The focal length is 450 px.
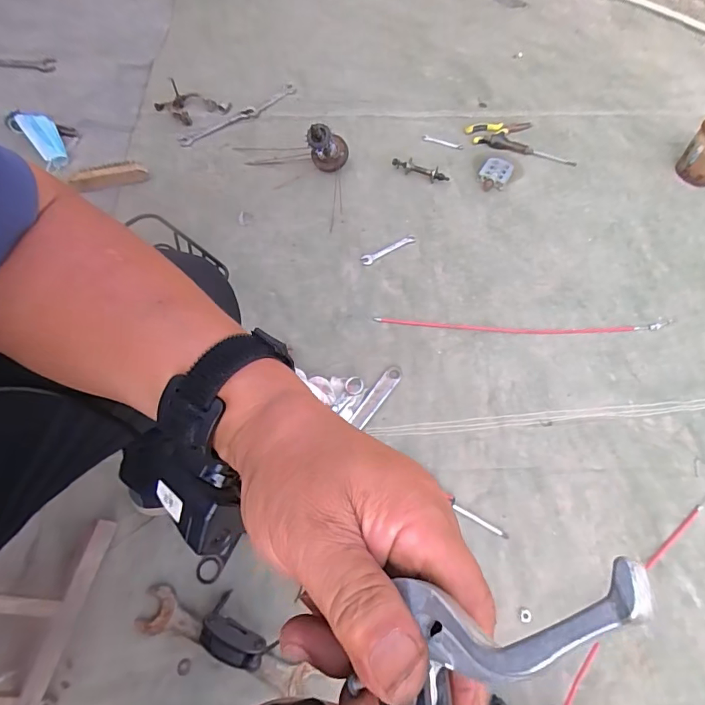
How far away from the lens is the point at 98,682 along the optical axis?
61.5cm

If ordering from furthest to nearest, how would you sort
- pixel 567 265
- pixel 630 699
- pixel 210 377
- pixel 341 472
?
pixel 567 265 > pixel 630 699 > pixel 210 377 > pixel 341 472

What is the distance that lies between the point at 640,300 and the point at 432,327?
45.3 cm

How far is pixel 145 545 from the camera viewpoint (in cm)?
69.6

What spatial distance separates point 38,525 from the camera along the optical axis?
2.351 ft

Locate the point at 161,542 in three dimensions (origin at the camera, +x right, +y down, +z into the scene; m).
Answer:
(-0.277, 0.277, 0.700)

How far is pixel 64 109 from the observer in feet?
4.008

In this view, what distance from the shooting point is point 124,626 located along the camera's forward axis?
2.110ft

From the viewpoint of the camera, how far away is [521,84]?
116.3 cm

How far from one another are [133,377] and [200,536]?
8.6 centimetres

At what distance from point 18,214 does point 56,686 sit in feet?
2.078

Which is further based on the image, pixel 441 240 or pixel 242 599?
pixel 441 240

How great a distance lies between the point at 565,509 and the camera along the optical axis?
72.9cm

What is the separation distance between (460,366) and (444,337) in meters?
0.066

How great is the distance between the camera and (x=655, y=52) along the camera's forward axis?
1.209m

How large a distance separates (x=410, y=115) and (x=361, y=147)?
0.630 ft

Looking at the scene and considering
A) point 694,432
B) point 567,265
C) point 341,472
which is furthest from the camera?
point 567,265

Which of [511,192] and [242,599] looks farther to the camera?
[511,192]

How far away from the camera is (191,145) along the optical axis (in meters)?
1.119

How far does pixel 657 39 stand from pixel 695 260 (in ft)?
2.618

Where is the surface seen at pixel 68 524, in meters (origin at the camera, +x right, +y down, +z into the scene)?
(-0.413, 0.249, 0.703)

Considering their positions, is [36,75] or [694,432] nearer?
[694,432]

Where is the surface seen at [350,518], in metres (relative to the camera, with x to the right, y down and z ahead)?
(0.000, 0.061, 0.171)
